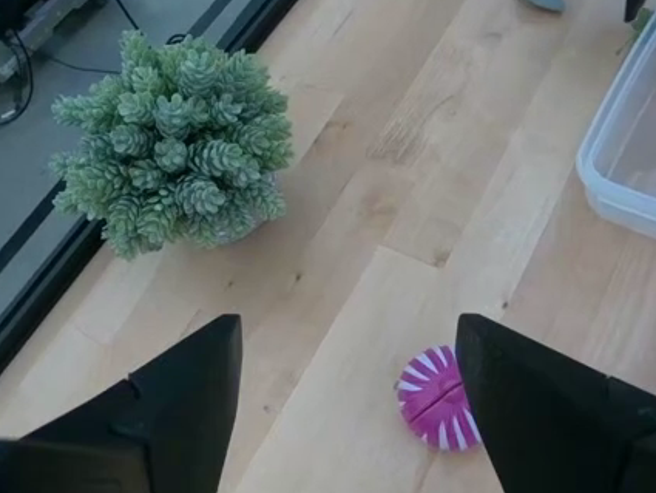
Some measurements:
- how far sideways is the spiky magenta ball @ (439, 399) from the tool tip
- Right: 5.8 centimetres.
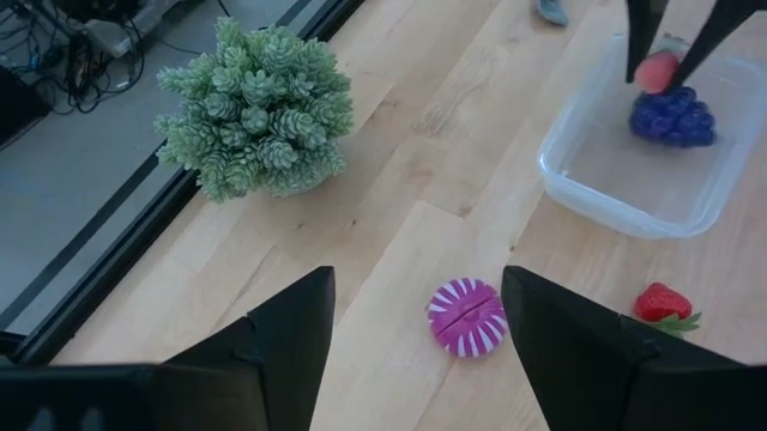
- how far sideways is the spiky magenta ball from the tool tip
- Right: 4.4 centimetres.
